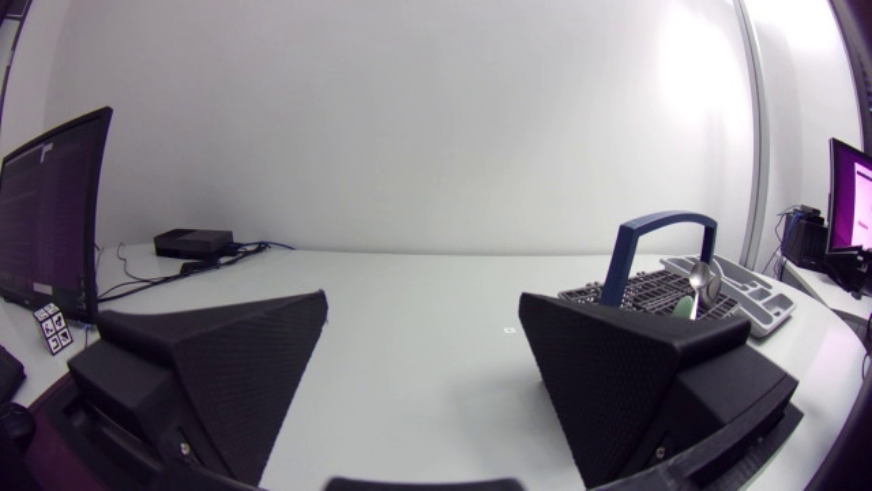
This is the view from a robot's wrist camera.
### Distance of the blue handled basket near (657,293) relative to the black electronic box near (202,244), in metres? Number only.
0.915

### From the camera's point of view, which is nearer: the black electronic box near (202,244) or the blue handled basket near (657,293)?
blue handled basket

